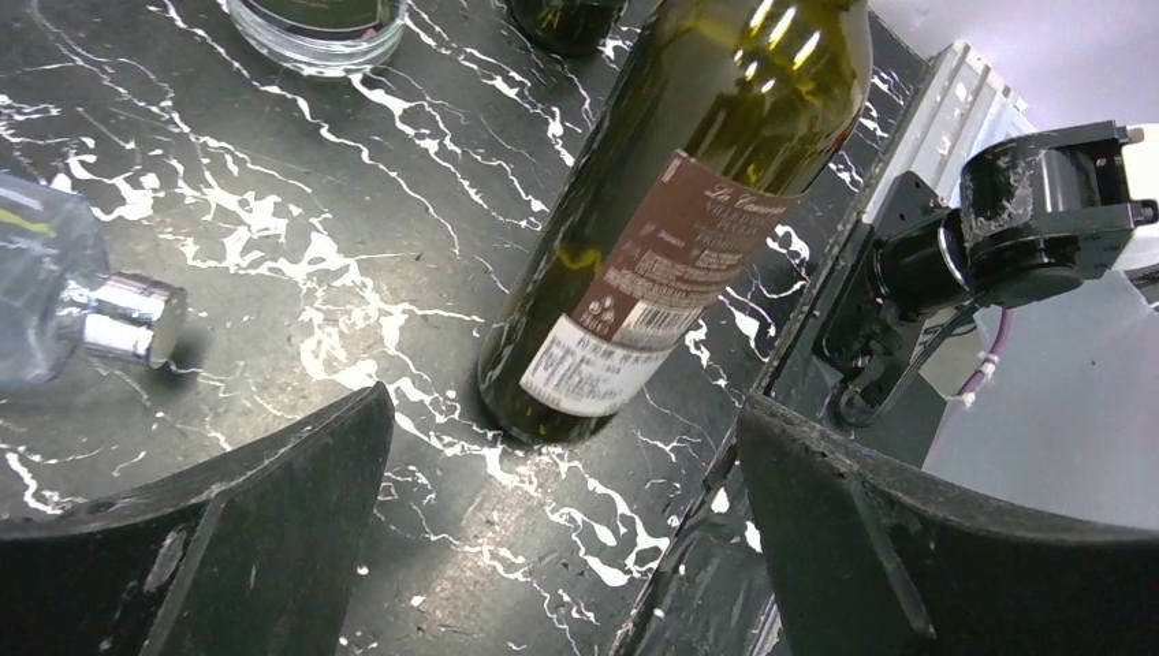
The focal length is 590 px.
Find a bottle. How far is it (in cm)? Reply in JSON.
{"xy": [726, 122], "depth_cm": 16.8}
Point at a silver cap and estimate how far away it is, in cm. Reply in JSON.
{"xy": [134, 321], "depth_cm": 21.5}
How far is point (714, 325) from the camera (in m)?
0.375
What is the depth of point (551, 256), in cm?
22.5
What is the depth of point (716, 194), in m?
0.181
